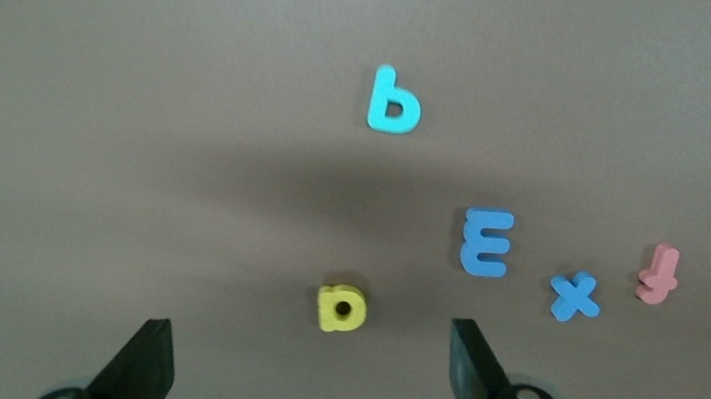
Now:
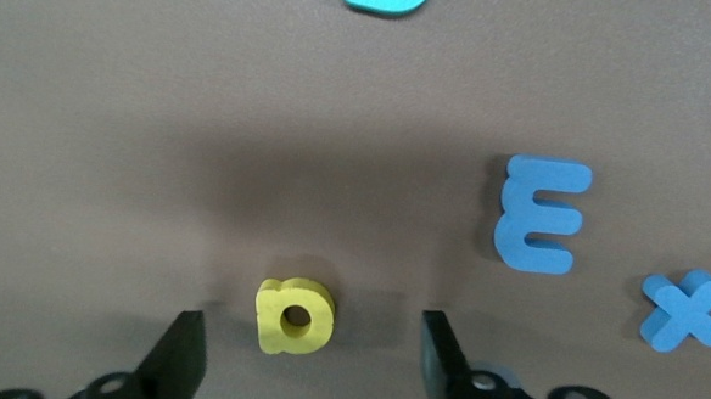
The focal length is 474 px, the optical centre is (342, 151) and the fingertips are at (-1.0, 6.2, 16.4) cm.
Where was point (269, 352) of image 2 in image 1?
[326, 330]
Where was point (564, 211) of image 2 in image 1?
[499, 239]
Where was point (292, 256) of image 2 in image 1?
[339, 271]
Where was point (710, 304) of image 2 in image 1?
[588, 291]
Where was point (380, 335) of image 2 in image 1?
[393, 317]
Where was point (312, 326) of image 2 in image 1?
[353, 314]
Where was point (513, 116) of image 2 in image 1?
[467, 185]
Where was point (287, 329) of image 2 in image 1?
[338, 315]
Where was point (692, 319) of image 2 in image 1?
[578, 301]
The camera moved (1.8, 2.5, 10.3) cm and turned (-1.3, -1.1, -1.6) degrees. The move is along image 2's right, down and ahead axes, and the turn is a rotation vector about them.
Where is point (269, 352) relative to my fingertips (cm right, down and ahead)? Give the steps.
In image 1: (326, 330)
Lens distortion: small
Corrected for the turn = (326, 330) rotated by (1.3, 1.1, 1.6) degrees = (330, 317)
Disparity in x = 330 − 269 = 61 px
Pixels from centre = 330 − 342 = -12 px
Depth = (focal length × move right − pixels from centre × move ahead) / disparity = (474 × 1.8 − (-12) × 10.3) / 61 = (853.2 − (-123.6)) / 61 = 976.8 / 61 = 16.0 cm
Right of the camera = (x − centre x) × depth / focal length = (269 − 342) × 16.0 / 474 = -2.5 cm
Down from the camera = (y − centre y) × depth / focal length = (352 − 151) × 16.0 / 474 = 6.8 cm
Offset = (right, down, depth) − fingertips = (-2.5, 6.8, 16.0) − (-1.0, 6.2, 16.4) = (-1.5, 0.6, -0.4) cm
Between the fingers? yes
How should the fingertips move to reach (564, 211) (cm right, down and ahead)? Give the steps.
In image 1: (499, 239)
Lens distortion: small
Corrected for the turn = (499, 239) rotated by (1.3, 1.1, 1.6) degrees = (506, 233)
Disparity in x = 506 − 564 = -58 px
Pixels from centre = 506 − 342 = 164 px
Depth = (focal length × move right − pixels from centre × move ahead) / disparity = (474 × 1.8 − 164 × 10.3) / (-58) = (853.2 − 1689.2) / (-58) = -836 / (-58) = 14.4 cm
Right of the camera = (x − centre x) × depth / focal length = (564 − 342) × 14.4 / 474 = 6.7 cm
Down from the camera = (y − centre y) × depth / focal length = (211 − 151) × 14.4 / 474 = 1.8 cm
Offset = (right, down, depth) − fingertips = (6.7, 1.8, 14.4) − (-1.0, 6.2, 16.4) = (7.7, -4.4, -2.0) cm
Between the fingers? no
